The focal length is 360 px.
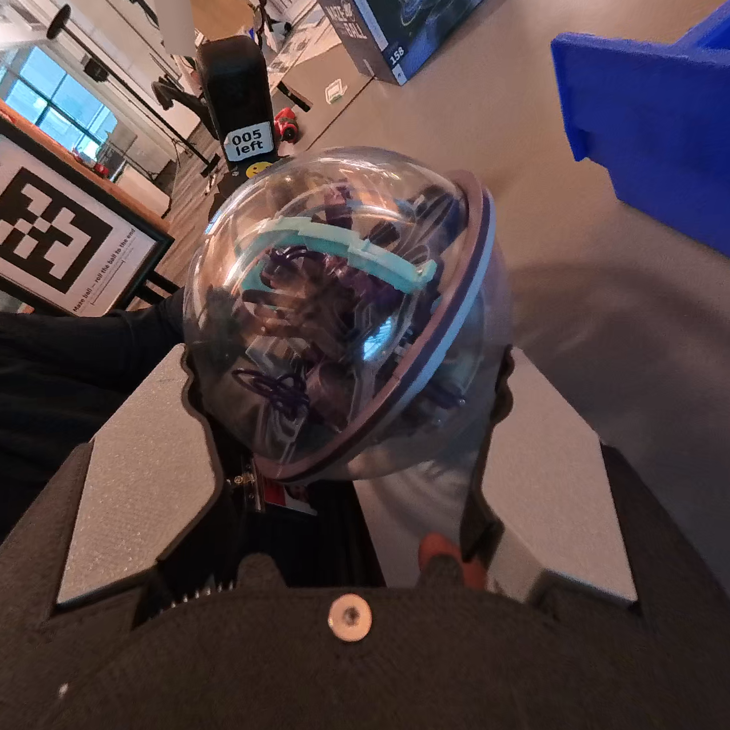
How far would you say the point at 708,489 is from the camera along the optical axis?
0.143 metres

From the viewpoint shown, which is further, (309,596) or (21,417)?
(21,417)

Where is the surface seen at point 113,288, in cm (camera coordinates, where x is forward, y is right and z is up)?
(66.3, -48.1, 14.5)

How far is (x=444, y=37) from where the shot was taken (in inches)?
18.24

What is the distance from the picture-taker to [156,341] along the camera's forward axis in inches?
16.95

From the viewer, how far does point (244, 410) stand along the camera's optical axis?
125 millimetres

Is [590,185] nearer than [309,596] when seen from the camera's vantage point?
No

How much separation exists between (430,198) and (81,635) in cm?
13.8

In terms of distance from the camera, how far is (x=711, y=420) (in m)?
0.152

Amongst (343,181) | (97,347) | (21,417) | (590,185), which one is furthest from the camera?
(97,347)

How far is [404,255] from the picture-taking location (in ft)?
0.382

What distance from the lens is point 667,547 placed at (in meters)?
0.065

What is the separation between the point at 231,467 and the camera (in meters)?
0.381

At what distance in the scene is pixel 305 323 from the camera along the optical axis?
118 mm

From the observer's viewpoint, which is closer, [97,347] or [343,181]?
[343,181]

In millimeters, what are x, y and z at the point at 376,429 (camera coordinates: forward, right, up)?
(103, 3, -19)

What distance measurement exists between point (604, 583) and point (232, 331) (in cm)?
11.9

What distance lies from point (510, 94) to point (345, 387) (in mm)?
363

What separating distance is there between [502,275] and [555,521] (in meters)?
0.086

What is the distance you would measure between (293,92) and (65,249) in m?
0.610

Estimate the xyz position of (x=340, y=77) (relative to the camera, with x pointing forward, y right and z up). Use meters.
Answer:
(0.665, -0.047, 0.527)

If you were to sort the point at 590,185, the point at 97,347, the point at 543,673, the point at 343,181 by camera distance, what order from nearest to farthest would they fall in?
the point at 543,673
the point at 343,181
the point at 590,185
the point at 97,347

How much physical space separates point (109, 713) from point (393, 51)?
0.604 metres
